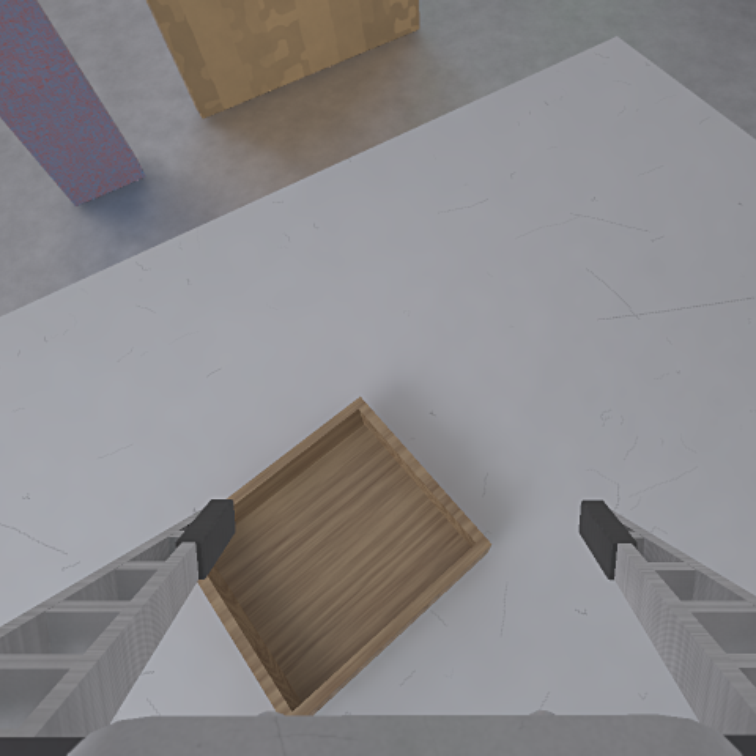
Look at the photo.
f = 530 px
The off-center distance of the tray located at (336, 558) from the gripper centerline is 32 millimeters left.
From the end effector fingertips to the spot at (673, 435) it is 159 millimeters.
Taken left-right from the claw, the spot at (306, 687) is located 41 millimeters left.
